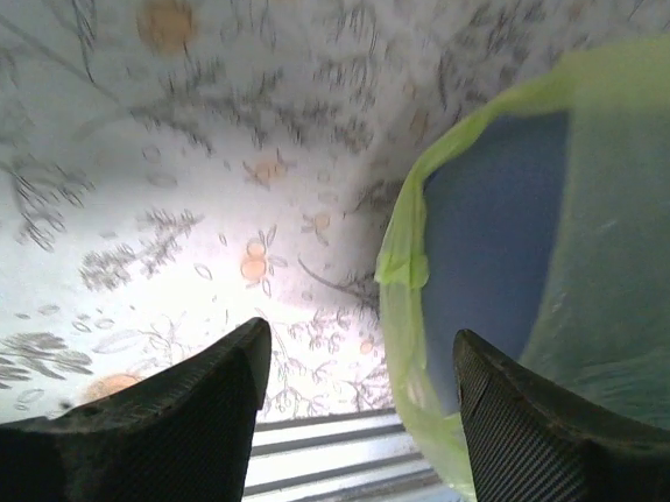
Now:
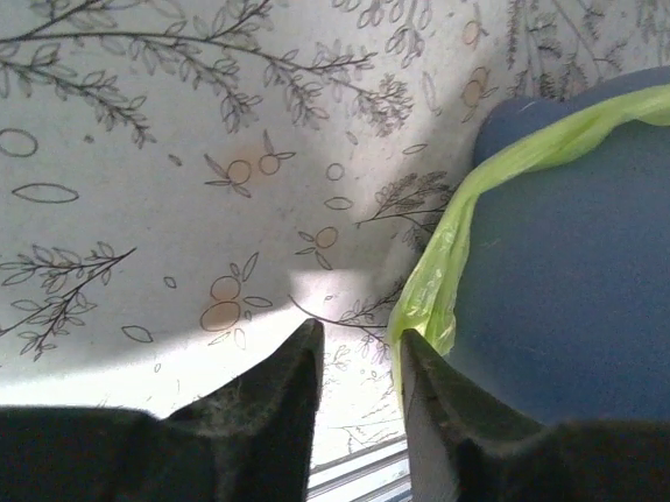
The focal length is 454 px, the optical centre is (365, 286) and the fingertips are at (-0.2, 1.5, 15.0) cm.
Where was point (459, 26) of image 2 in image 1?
[399, 87]
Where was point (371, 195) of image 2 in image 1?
[351, 193]
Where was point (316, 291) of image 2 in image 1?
[318, 260]
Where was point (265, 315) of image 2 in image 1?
[282, 272]
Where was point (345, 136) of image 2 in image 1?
[328, 154]
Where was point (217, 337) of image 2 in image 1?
[251, 283]
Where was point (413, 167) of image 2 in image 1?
[380, 175]
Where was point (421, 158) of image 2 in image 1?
[385, 170]
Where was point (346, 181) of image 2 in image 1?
[332, 183]
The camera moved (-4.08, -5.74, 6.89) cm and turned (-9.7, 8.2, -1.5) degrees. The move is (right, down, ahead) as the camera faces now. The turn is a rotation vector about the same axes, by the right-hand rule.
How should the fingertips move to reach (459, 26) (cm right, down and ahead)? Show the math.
Same point in image 1: (399, 87)
Lens distortion: small
With the camera's turn undone = (399, 87) rotated by (9.7, -8.2, 1.5) degrees = (341, -12)
Disparity in x = 341 − 459 = -118 px
Pixels from centre = 341 − 365 = -24 px
Depth = (focal length × move right − pixels from centre × move ahead) ÷ disparity = (454 × (-4.08) − (-24) × 6.89) ÷ (-118) = (-1852.32 − (-165.36)) ÷ (-118) = -1686.96 ÷ (-118) = 14.3 cm
Right of the camera ≈ 3.0 cm
Down from the camera ≈ -8.4 cm
Offset = (right, down, depth) − fingertips = (3.0, -8.4, 14.3) − (-0.2, 1.5, 15.0) = (3.2, -9.9, -0.7) cm
Would closing now pinch that exact spot? no
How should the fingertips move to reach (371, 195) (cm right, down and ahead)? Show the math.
Same point in image 1: (351, 193)
Lens distortion: small
With the camera's turn undone = (351, 193) rotated by (9.7, -8.2, 1.5) degrees = (286, 106)
Disparity in y = 106 − 195 = -89 px
Pixels from centre = 106 − 286 = -180 px
Depth = (focal length × move down − pixels from centre × move ahead) ÷ disparity = (454 × (-5.74) − (-180) × 6.89) ÷ (-89) = (-2605.96 − (-1240.2)) ÷ (-89) = -1365.76 ÷ (-89) = 15.3 cm
Right of the camera = (x − centre x) × depth ÷ focal length = (371 − 365) × 15.3 ÷ 454 = 0.2 cm
Down from the camera = (y − centre y) × depth ÷ focal length = (195 − 286) × 15.3 ÷ 454 = -3.1 cm
Offset = (right, down, depth) − fingertips = (0.2, -3.1, 15.3) − (-0.2, 1.5, 15.0) = (0.4, -4.6, 0.3) cm
Would closing now pinch that exact spot? no
